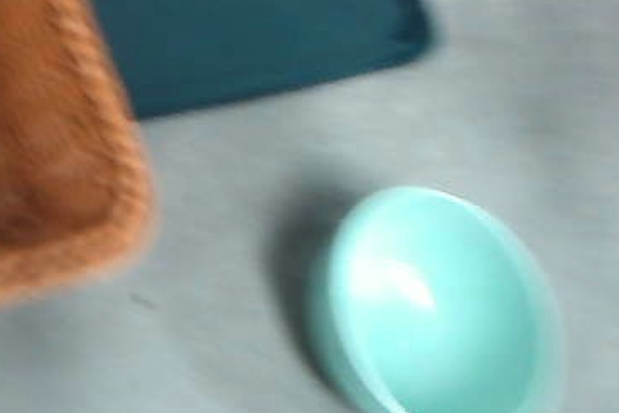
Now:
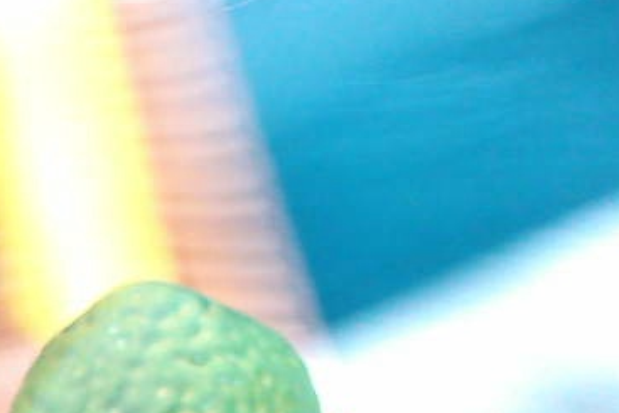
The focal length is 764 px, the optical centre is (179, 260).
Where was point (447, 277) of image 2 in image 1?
[247, 99]
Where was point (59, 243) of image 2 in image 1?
out of view
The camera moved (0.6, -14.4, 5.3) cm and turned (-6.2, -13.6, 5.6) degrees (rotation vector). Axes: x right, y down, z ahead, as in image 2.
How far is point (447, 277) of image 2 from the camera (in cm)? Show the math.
Same point in image 1: (247, 99)
Lens distortion: small
With the camera's turn undone = (247, 99) rotated by (6.2, 13.6, -5.6) degrees = (420, -16)
Parallax in y = -16 - 277 = -293 px
Pixels from centre = -16 - 260 = -276 px
Depth = (focal length * move down - pixels from centre * move ahead) / parallax = (764 * (-14.4) - (-276) * 5.3) / (-293) = (-11001.6 - (-1462.8)) / (-293) = -9538.8 / (-293) = 32.6 cm
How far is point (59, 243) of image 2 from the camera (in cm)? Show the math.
Same point in image 1: out of view, so can't triangulate
Depth by eye ≈ 25.7 cm
